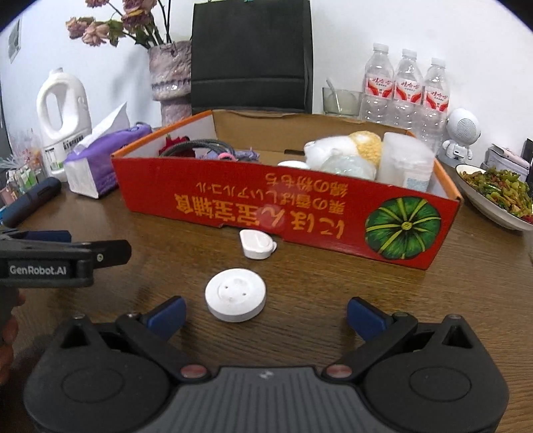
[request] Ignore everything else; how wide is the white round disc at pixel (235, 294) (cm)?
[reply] 4.1
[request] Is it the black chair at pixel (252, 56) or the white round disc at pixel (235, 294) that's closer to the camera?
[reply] white round disc
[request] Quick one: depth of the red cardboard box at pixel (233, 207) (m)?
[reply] 0.205
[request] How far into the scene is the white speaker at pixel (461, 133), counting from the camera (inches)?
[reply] 14.1
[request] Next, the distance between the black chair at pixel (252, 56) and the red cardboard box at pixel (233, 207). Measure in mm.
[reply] 379
